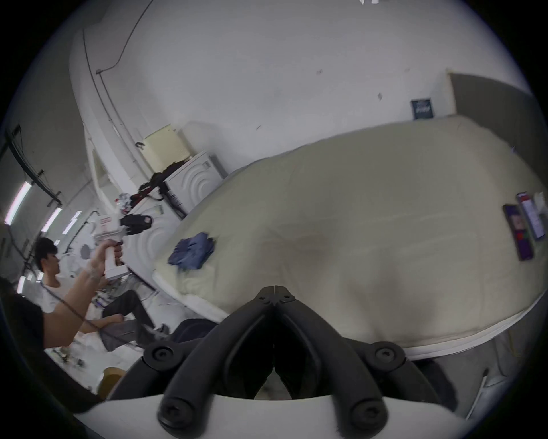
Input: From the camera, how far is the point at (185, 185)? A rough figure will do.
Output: 1244 mm
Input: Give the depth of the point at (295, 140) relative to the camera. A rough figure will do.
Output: 1207 mm
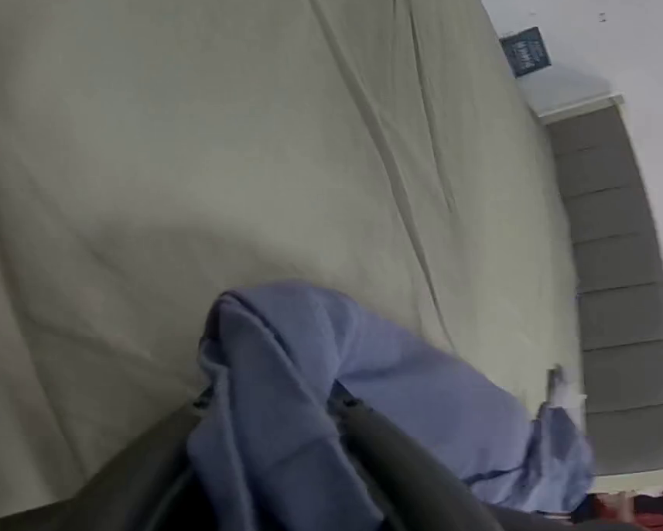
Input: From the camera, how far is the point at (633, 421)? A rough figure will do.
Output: 920 mm
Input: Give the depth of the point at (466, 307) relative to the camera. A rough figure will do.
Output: 335 mm
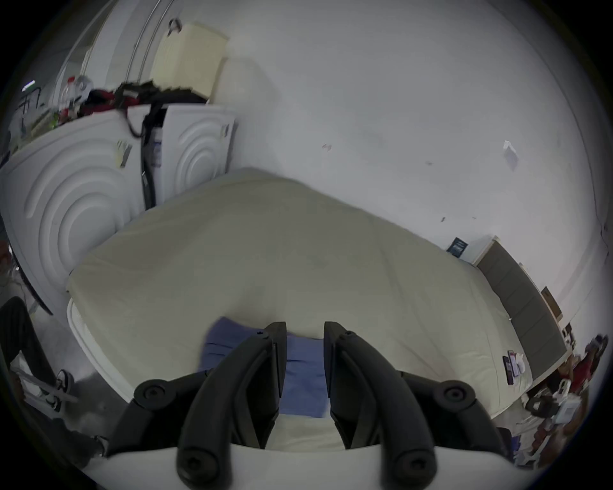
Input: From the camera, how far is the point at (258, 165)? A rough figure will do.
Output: 1144 mm
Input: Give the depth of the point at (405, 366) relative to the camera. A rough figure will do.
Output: 343 mm
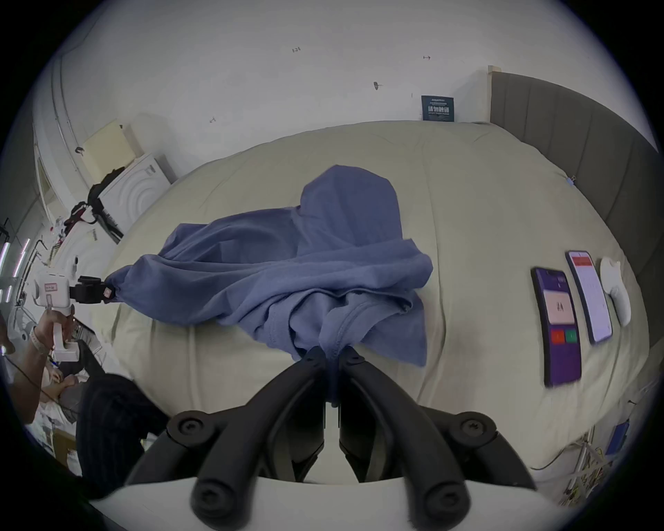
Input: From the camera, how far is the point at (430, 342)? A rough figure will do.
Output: 174 mm
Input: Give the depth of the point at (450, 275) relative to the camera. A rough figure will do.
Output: 212 mm
